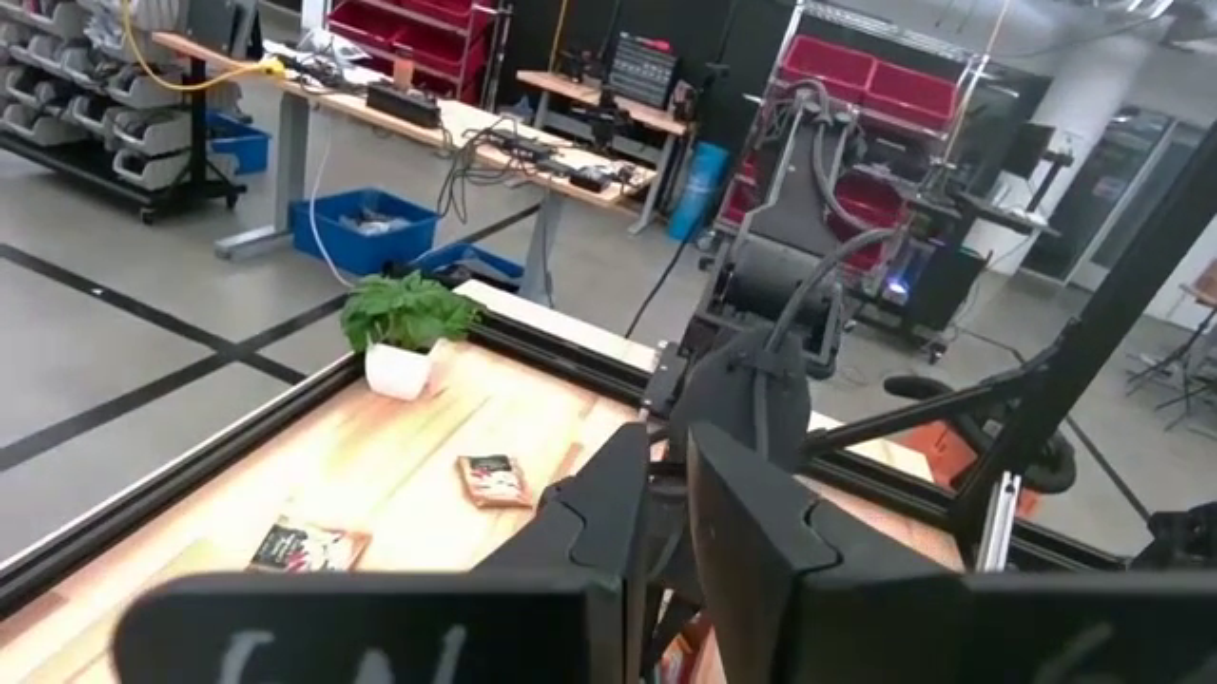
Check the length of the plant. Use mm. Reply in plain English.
Around 140 millimetres, longest side.
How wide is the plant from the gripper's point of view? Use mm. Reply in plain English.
Something like 77 millimetres.
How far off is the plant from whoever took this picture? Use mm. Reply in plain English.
About 628 millimetres.
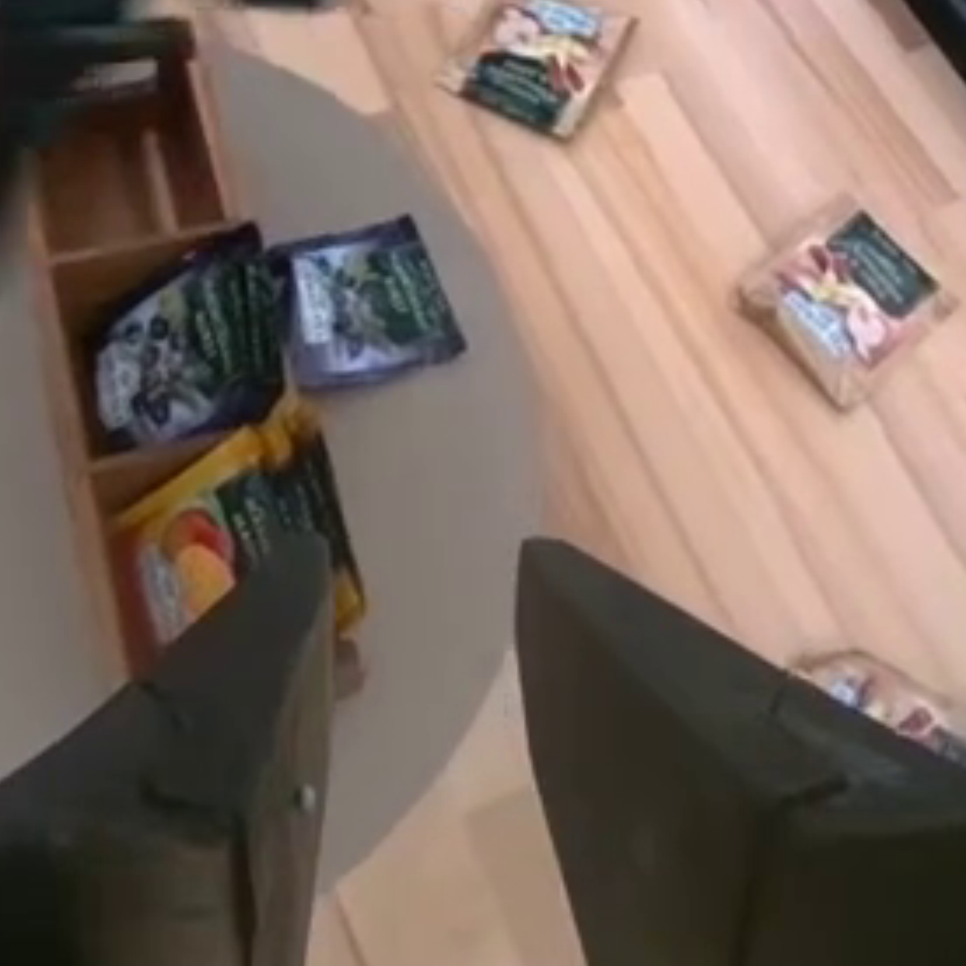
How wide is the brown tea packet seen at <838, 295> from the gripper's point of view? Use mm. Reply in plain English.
Something like 61 millimetres.
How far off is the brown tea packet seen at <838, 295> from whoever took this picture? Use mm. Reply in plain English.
About 452 millimetres.
